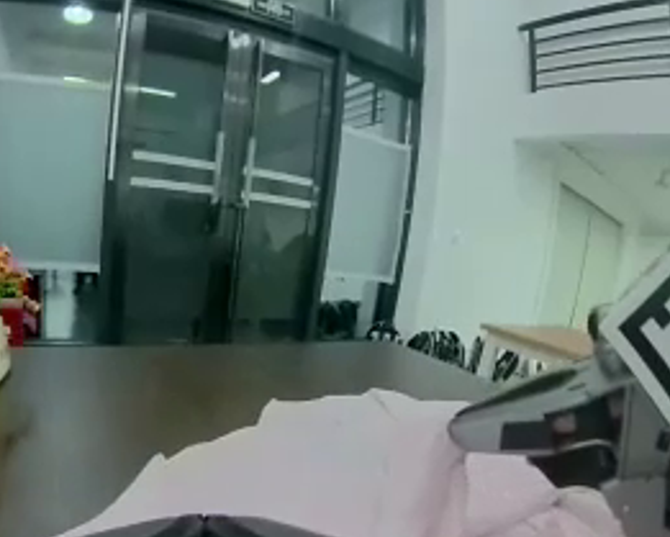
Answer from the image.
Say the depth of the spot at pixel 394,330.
The z-distance from the camera to the spot at pixel 394,330 is 3.34 m.

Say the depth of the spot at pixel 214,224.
The z-distance from the camera to the spot at pixel 214,224 is 2.64 m.

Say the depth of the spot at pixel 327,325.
The z-distance from the camera to the spot at pixel 327,325 is 3.51 m.

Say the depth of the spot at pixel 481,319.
The z-distance from the camera to the spot at pixel 481,319 is 4.18 m.

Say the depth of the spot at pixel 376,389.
The z-distance from the camera to the spot at pixel 376,389 is 0.58 m.

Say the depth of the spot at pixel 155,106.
The z-distance from the camera to the spot at pixel 155,106 is 2.31 m.

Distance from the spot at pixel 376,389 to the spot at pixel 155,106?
The Euclidean distance from the spot at pixel 155,106 to the spot at pixel 376,389 measures 2.45 m.

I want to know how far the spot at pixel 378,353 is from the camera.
The distance from the camera to the spot at pixel 378,353 comes out to 0.85 m.

